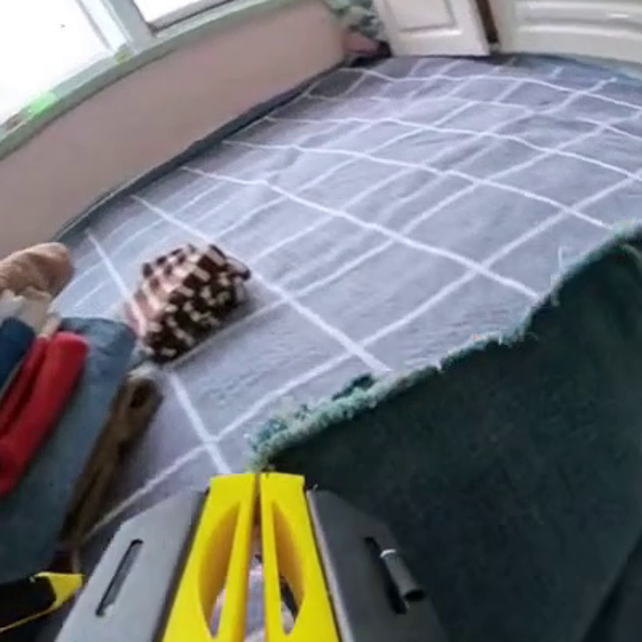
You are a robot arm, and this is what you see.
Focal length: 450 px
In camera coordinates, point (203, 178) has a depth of 1.4 meters.
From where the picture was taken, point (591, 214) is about 0.6 meters away.
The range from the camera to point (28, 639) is 0.3 meters.
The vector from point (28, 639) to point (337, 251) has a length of 0.7 meters.
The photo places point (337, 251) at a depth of 0.8 meters.
